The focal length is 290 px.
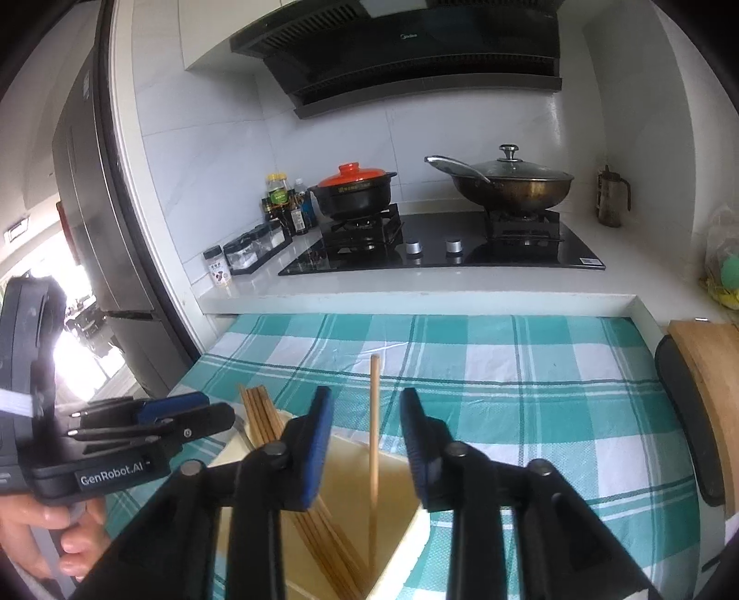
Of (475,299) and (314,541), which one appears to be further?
(475,299)

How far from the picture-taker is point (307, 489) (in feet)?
0.24

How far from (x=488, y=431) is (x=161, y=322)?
0.94 m

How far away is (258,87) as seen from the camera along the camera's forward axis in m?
0.80

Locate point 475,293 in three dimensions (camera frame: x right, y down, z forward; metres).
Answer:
(0.186, -0.044, 0.450)

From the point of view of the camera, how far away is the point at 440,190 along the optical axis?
2.907 feet

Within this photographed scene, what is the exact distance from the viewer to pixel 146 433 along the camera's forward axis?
4.04 inches

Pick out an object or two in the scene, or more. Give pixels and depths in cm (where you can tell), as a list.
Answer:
- upright chopstick (374,415)
- holder (347,466): 20.2 cm
- wooden board (706,369)
- fridge (93,184)
- leaning chopsticks (260,410): 21.9 cm

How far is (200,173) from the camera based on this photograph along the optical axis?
0.66 m

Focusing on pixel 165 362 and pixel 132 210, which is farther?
pixel 165 362

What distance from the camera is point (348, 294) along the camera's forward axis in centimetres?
53.4

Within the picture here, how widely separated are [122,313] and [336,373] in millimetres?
1116

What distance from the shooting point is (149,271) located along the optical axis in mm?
614

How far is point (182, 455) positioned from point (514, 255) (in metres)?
0.71

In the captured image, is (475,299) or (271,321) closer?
(475,299)

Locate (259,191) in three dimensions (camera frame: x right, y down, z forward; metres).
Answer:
(-0.389, -0.473, 0.926)

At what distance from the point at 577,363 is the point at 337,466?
0.36m

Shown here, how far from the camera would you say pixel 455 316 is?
0.48 metres
